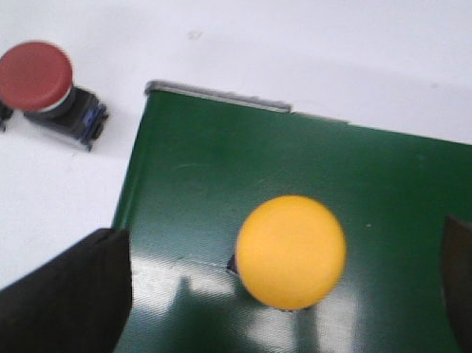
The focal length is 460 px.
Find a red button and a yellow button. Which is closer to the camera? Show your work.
Red button: at (33, 74), depth ≈ 23.9 cm
Yellow button: at (291, 240), depth ≈ 15.3 cm
Comparison: 15.3 < 23.9
Closer to the camera: yellow button
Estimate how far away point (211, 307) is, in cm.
21.9
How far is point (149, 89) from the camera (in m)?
0.25
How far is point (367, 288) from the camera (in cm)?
22.9
